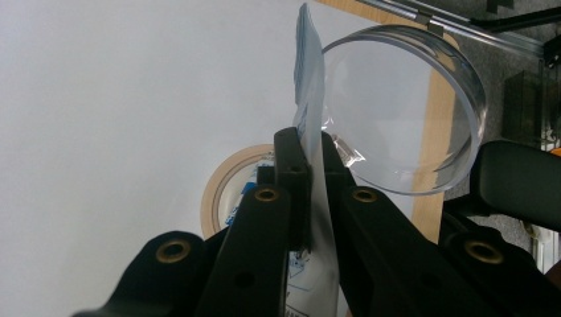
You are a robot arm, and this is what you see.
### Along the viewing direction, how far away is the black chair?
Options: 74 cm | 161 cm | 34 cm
34 cm

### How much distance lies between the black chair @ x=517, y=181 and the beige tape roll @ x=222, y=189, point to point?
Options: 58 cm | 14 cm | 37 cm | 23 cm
37 cm

